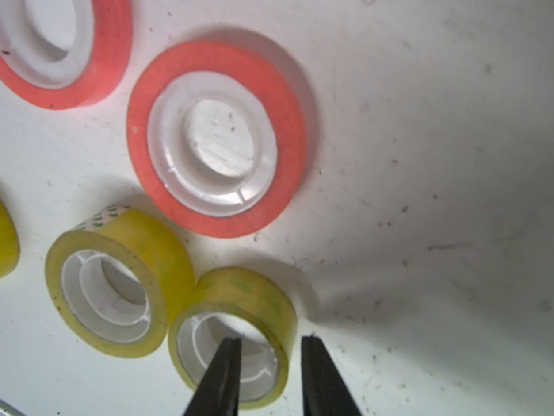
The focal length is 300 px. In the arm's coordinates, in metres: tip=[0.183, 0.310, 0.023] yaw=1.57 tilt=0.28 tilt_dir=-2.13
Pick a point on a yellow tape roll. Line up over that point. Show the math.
Yellow tape roll: at (242, 291)
Going straight down, the gripper lands at: (268, 352)
Offset right in the image ≈ -0.010 m
Offset up in the image ≈ 0.016 m
Image right, in the arm's axes = (cos(yaw), sin(yaw)) = (cos(1.57), sin(1.57)) = (0.001, 1.000)
Image up, in the arm's axes = (-sin(yaw), cos(yaw)) = (-1.000, 0.001)
Move = offset right × image right + offset up × image up = -0.010 × (0.001, 1.000) + 0.016 × (-1.000, 0.001) = (-0.016, -0.010) m
Target = tip + move = (0.183, 0.310) + (-0.016, -0.010) = (0.167, 0.300) m
Distance to move = √((-0.016)² + (-0.010)²) = 0.019 m
Lined up to begin with (within 0.02 m)? 0.019 < 0.02, so yes
